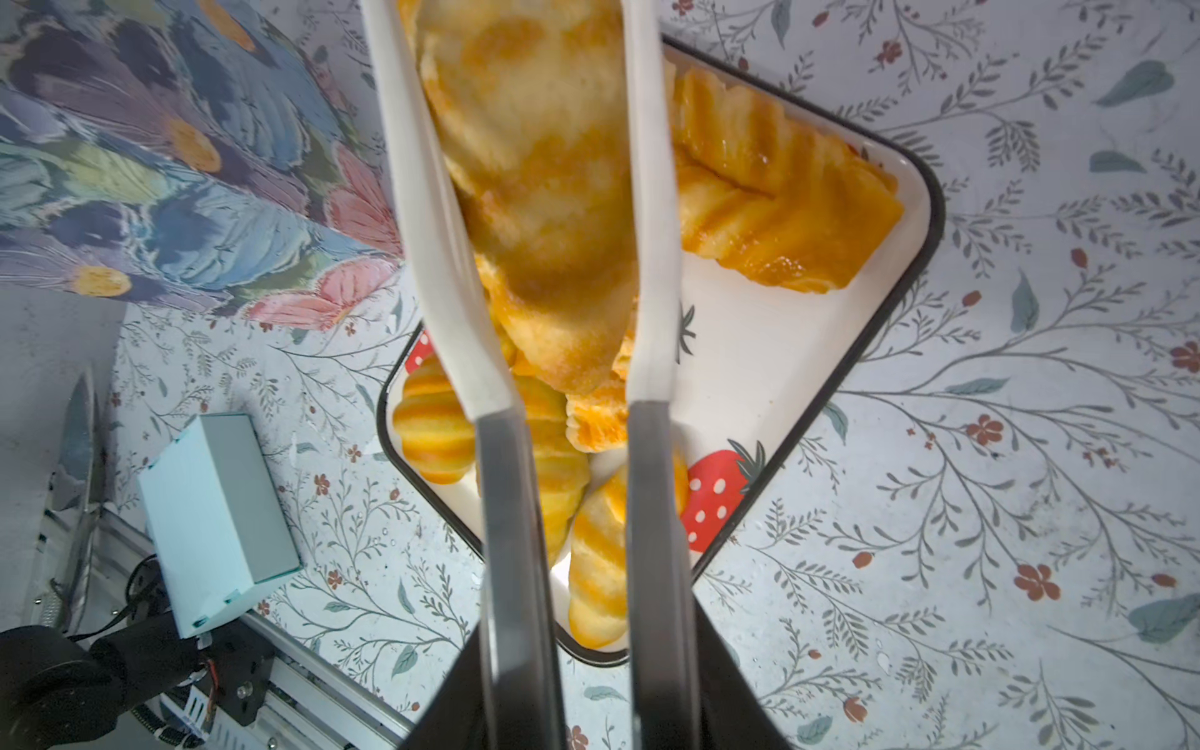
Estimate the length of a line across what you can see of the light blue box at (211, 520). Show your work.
True size ≈ 11.3 cm
Edge pixels: (154, 540), (277, 499)
Size in pixels = √((277 - 154)² + (540 - 499)²) = 130 px
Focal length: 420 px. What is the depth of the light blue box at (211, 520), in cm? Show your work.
Depth = focal length × true size / size in pixels = 420 × 11.3 / 130 = 36.5 cm
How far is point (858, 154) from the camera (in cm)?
24.7
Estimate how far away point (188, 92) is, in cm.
22.7
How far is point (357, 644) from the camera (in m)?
0.356
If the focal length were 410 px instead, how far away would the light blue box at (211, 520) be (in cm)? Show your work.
Depth = focal length × true size / size in pixels = 410 × 11.3 / 130 = 35.6 cm
